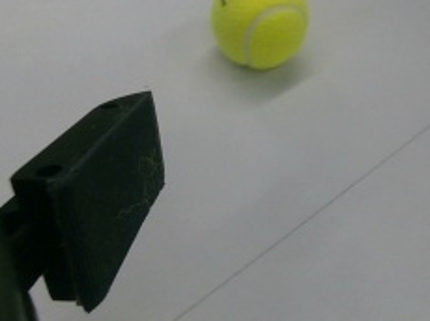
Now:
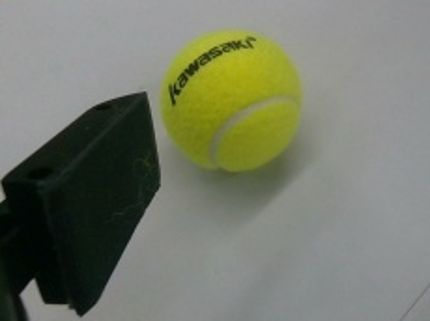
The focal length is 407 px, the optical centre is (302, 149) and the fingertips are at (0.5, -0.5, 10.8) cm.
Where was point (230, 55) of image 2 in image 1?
out of view
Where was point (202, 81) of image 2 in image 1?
out of view
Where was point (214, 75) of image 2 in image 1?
out of view
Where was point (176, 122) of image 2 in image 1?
[224, 16]
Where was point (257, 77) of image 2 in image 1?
out of view
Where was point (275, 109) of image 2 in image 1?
[291, 14]
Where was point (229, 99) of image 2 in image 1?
[261, 1]
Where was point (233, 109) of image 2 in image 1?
[264, 7]
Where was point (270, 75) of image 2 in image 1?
out of view
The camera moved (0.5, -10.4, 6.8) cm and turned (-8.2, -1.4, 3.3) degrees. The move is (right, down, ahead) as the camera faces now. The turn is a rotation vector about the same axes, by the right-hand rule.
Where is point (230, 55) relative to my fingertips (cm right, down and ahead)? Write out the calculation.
Match in image 1: out of view, so can't triangulate
Depth by eye ≈ 16.9 cm
Right of the camera = (x − centre x) × depth / focal length = (230 − 302) × 16.9 / 407 = -3.0 cm
Down from the camera = (y − centre y) × depth / focal length = (55 − 149) × 16.9 / 407 = -3.9 cm
Offset = (right, down, depth) − fingertips = (-3.0, -3.9, 16.9) − (0.5, -0.5, 10.8) = (-3.5, -3.4, 6.1) cm
If I closed now, would that point be between the fingertips? no
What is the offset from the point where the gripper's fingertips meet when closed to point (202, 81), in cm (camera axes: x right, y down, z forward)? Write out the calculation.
Match in image 1: out of view, so can't triangulate
Depth by eye ≈ 16.6 cm
Right of the camera = (x − centre x) × depth / focal length = (202 − 302) × 16.6 / 407 = -4.1 cm
Down from the camera = (y − centre y) × depth / focal length = (81 − 149) × 16.6 / 407 = -2.8 cm
Offset = (right, down, depth) − fingertips = (-4.1, -2.8, 16.6) − (0.5, -0.5, 10.8) = (-4.6, -2.3, 5.8) cm
If I closed now, would that point be between the fingertips? no
